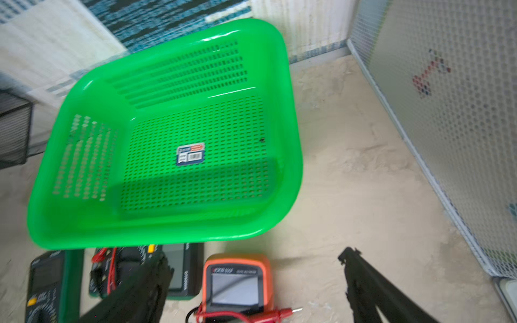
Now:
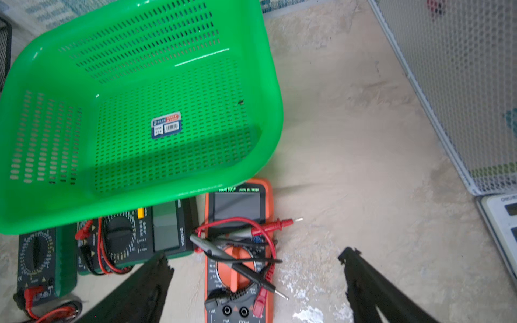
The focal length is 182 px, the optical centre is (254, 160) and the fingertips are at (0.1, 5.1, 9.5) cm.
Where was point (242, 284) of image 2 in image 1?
out of view
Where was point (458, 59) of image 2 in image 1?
[451, 139]
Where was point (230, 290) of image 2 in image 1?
out of view
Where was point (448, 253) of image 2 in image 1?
out of view
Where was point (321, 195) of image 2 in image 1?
[323, 269]
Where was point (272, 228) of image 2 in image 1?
[270, 320]
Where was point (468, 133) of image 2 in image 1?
[474, 211]
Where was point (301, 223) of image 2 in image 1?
[304, 301]
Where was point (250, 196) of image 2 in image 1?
[247, 279]
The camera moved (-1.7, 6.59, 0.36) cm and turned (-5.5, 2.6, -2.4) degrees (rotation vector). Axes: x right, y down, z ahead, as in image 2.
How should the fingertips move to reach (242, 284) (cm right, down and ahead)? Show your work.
In image 1: out of view, so can't triangulate
Depth by eye ≈ 20.4 cm
Right of the camera ≈ -1.4 cm
Down from the camera ≈ 13.0 cm
From the fingertips = (right, down, depth) - fingertips = (-1.4, 13.0, 20.4) - (0.1, 5.1, 9.5) = (-1.5, 7.9, 10.9) cm
Would closing now pinch that exact spot? no
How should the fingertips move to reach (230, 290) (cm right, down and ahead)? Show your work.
In image 1: out of view, so can't triangulate
Depth by eye ≈ 20.6 cm
Right of the camera ≈ -2.8 cm
Down from the camera ≈ 13.7 cm
From the fingertips = (right, down, depth) - fingertips = (-2.8, 13.7, 20.6) - (0.1, 5.1, 9.5) = (-2.9, 8.6, 11.1) cm
Would closing now pinch that exact spot? no
